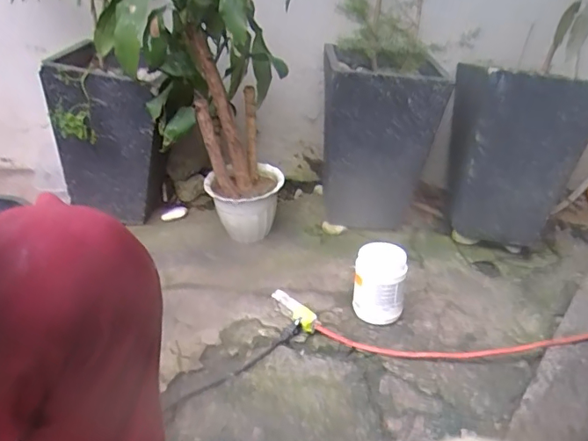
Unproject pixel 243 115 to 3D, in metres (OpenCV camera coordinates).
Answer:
(-0.120, -0.252, 1.210)

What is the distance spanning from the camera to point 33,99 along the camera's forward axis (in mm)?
1426

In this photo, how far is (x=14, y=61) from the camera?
4.549 feet

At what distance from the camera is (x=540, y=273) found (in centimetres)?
118.8

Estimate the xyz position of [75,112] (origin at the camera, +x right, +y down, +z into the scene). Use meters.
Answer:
(-0.474, -0.233, 1.093)

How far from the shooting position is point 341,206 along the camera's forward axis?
131.6 cm

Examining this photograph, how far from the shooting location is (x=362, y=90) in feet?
3.528

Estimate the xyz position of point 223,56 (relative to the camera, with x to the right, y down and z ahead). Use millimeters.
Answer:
(-151, -353, 1084)

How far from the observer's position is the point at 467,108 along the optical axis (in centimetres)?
116.6

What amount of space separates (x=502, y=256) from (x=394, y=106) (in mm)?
473

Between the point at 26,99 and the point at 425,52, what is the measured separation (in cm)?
109.7

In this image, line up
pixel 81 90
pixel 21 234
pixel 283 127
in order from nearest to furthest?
pixel 21 234
pixel 81 90
pixel 283 127

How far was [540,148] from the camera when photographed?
1.130 metres

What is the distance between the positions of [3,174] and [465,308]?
138.3cm

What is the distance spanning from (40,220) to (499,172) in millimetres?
1037

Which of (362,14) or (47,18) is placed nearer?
(362,14)

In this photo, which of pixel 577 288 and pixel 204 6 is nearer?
pixel 204 6

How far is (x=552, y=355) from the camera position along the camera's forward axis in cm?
89.3

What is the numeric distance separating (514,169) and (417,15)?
0.409m

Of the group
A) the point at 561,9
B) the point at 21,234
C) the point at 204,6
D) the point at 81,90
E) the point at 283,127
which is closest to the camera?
the point at 21,234

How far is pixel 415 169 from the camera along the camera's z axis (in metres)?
1.192

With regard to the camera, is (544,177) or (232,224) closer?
(544,177)

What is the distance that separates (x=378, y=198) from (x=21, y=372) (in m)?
1.029
